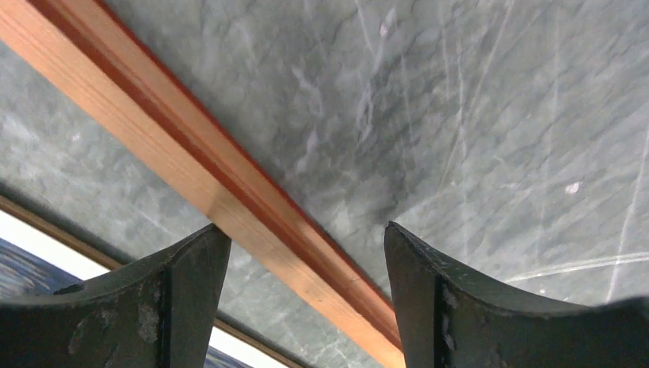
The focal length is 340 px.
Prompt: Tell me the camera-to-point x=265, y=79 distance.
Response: 11.7 cm

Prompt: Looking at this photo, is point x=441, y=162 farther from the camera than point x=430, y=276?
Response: yes

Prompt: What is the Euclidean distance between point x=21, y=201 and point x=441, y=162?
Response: 17.1 cm

